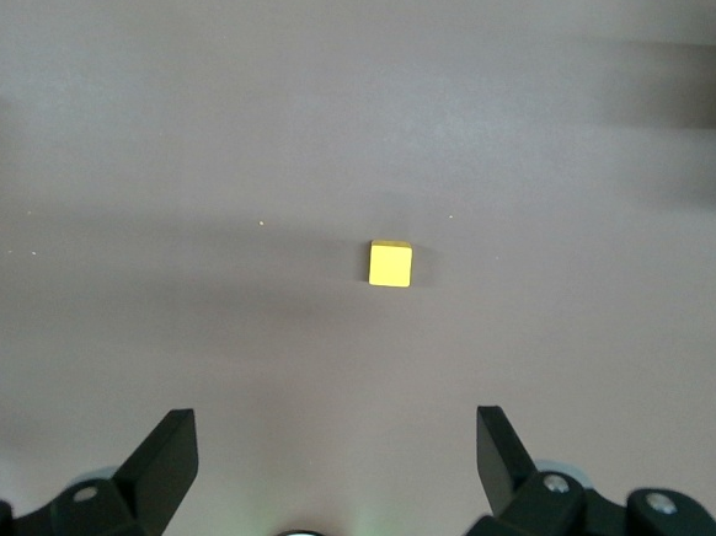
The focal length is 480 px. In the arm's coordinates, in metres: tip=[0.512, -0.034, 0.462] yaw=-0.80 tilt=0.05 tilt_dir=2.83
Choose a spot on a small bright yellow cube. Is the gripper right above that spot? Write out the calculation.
Small bright yellow cube: pixel (391, 256)
Spot straight below the gripper: (372, 242)
Gap right in the picture ~ 0.024 m
Gap up in the picture ~ -0.015 m
Picture right, in the arm's axes = (cos(yaw), sin(yaw)) = (cos(-0.80), sin(-0.80)) = (0.697, -0.717)
Picture up, in the arm's axes = (-sin(yaw), cos(yaw)) = (0.717, 0.697)
Move = gap right * picture right + gap up * picture up = 0.024 * (0.697, -0.717) + (-0.015) * (0.717, 0.697) = (0.006, -0.028) m
Target = tip + move = (0.512, -0.034) + (0.006, -0.028) = (0.518, -0.062) m
Length of the move = sqrt(0.006**2 + (-0.028)**2) = 0.029 m
Lined up (within 0.02 m)? 0.029 >= 0.02, so no
